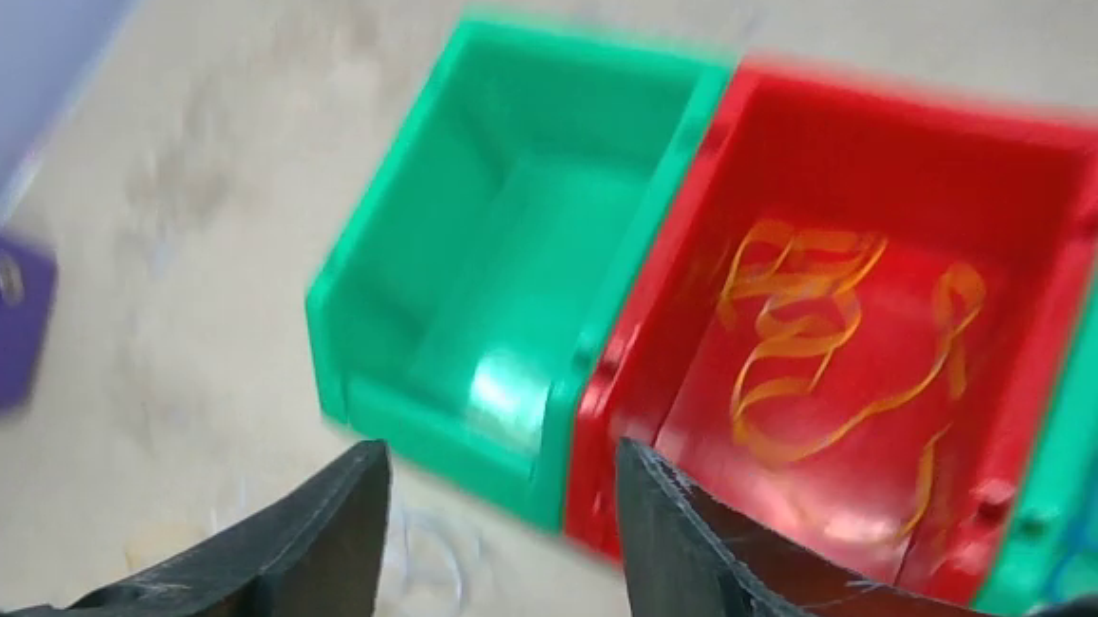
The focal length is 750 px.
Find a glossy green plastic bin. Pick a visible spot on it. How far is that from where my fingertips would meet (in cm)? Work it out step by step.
Where the fingertips would meet: at (498, 456), depth ≈ 14.9 cm
Glossy green plastic bin: at (472, 287), depth ≈ 36.1 cm
Ahead = object depth - fingertip depth = 36.1 - 14.9 = 21.2 cm
Right of the fingertips ≈ -1.5 cm
Down from the fingertips ≈ -5.6 cm
Straight-line distance = √(ahead² + right² + down²) = √(21.2² + (-1.5)² + (-5.6)²) = 22.0 cm
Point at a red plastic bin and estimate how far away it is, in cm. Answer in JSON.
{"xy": [910, 274], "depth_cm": 29.3}
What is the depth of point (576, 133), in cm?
33.8
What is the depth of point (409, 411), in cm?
30.2
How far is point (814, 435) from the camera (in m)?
0.286
